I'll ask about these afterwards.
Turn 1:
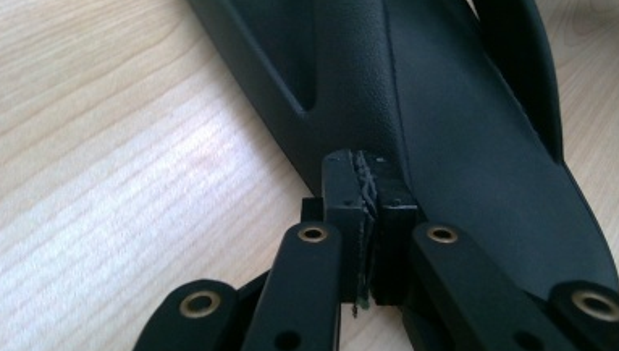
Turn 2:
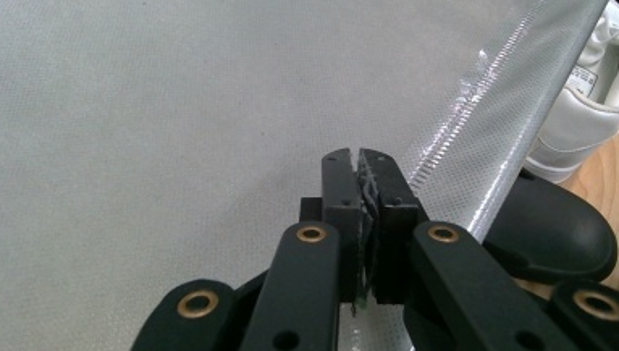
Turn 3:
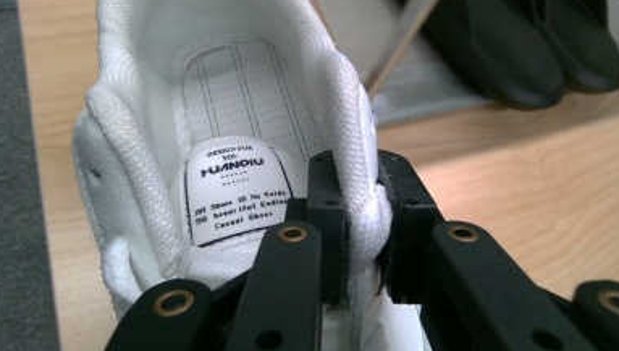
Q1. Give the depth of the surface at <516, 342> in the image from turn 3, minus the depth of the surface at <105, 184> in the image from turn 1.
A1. -7.3 cm.

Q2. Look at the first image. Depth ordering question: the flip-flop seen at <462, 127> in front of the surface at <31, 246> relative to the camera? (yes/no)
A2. No.

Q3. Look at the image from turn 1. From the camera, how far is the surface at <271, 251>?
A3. 12.6 cm.

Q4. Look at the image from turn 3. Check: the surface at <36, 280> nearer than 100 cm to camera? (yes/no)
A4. Yes.

